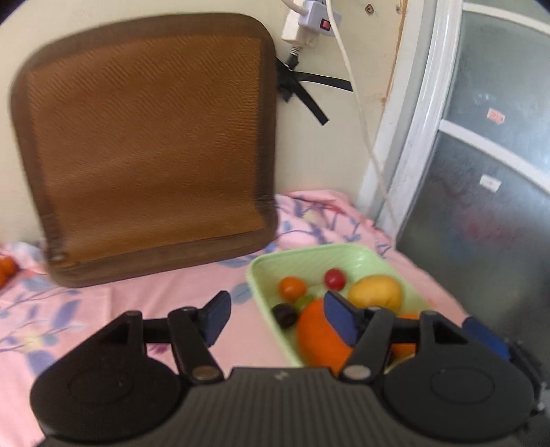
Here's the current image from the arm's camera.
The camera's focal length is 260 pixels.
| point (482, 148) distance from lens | 315 millimetres. |
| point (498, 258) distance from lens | 322 millimetres. |
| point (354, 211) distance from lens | 484 millimetres. |
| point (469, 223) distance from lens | 367 millimetres. |
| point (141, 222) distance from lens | 327 millimetres. |
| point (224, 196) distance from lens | 378 millimetres. |
